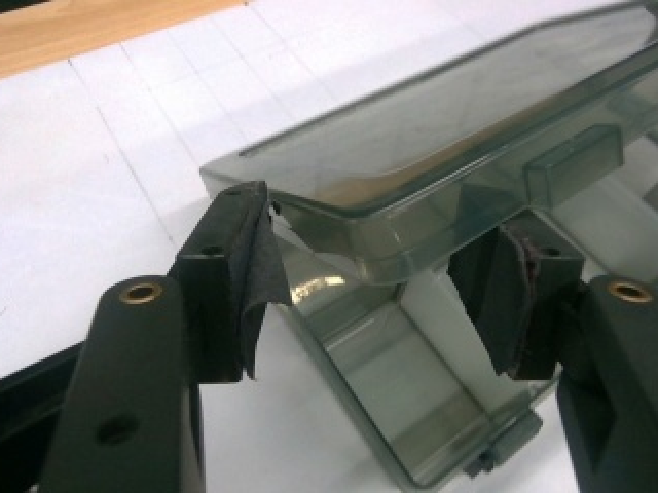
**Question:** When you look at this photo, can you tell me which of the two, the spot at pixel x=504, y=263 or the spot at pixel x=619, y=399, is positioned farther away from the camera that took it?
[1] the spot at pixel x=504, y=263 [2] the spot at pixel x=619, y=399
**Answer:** 1

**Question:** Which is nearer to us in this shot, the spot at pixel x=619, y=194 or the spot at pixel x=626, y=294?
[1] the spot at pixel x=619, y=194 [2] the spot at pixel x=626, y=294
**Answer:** 2

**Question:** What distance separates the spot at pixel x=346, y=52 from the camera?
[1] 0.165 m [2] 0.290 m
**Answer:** 2

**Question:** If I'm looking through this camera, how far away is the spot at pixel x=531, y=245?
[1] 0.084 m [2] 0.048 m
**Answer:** 1

